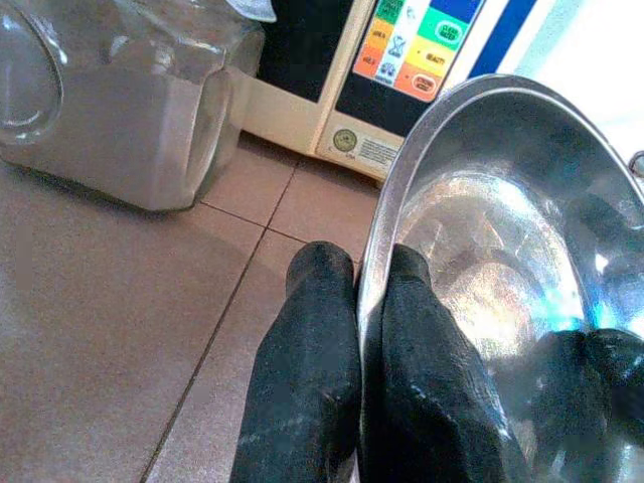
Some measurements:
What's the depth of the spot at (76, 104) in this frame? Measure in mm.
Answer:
193 mm
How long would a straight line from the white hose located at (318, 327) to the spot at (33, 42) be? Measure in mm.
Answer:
I don't see a white hose.
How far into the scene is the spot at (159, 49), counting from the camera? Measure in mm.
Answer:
178 mm
